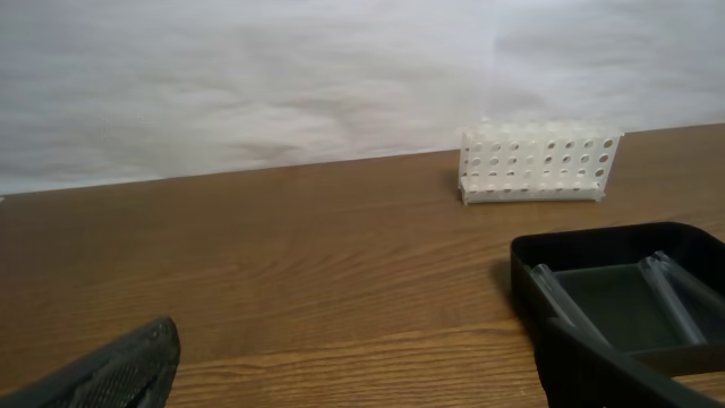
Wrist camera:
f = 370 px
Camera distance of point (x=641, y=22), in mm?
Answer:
roughly 576 millimetres
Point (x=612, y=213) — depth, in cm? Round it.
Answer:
roughly 45 centimetres
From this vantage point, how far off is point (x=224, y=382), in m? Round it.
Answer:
roughly 0.28 metres
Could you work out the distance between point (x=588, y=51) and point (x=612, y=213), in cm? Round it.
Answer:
roughly 30 centimetres
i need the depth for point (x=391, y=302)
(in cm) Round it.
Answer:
roughly 34 centimetres
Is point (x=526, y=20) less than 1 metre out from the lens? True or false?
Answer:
true
